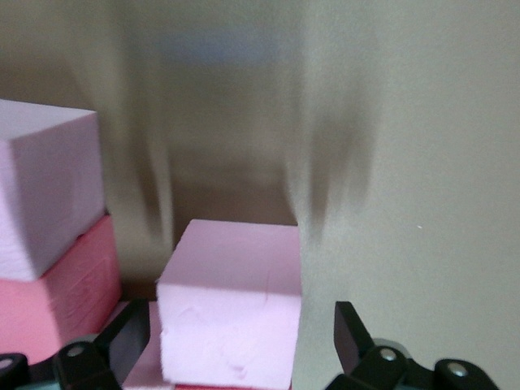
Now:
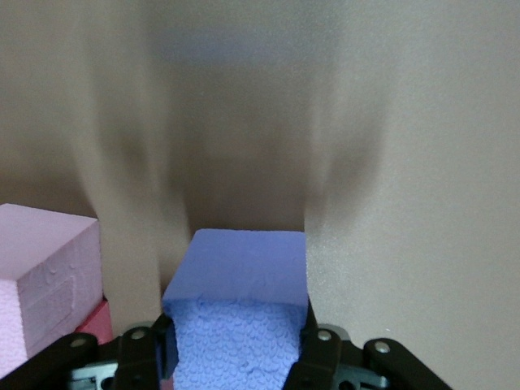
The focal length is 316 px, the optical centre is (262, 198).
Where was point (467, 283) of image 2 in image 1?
[508, 167]
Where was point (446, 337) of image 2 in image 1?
[481, 232]
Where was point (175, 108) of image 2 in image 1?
out of view
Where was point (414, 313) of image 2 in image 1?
[450, 205]
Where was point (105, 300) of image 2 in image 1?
[107, 214]
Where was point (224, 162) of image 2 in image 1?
[244, 29]
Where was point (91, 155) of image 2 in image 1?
[85, 27]
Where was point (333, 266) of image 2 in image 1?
[365, 154]
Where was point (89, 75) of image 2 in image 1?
out of view
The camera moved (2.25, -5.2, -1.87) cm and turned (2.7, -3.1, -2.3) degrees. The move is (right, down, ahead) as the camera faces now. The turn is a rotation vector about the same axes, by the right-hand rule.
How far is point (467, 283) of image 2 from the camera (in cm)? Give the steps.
In image 1: (508, 167)
Lens distortion: small
Without the rotation = (508, 167) rotated by (-2.7, 3.1, 2.3) degrees = (537, 192)
Shift in y = 192 - 283 = -91 px
Pixels from centre = 192 - 198 = -6 px
Depth = (focal length * move down - pixels from centre * move ahead) / shift = (316 * (-5.2) - (-6) * (-1.87)) / (-91) = (-1643.2 - 11.22) / (-91) = -1654.42 / (-91) = 18.2 cm
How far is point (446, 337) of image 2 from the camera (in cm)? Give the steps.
In image 1: (481, 232)
Lens distortion: small
Without the rotation = (481, 232) rotated by (-2.7, 3.1, 2.3) degrees = (507, 258)
Shift in y = 258 - 337 = -79 px
Pixels from centre = 258 - 198 = 60 px
Depth = (focal length * move down - pixels from centre * move ahead) / shift = (316 * (-5.2) - 60 * (-1.87)) / (-79) = (-1643.2 - (-112.2)) / (-79) = -1531 / (-79) = 19.4 cm
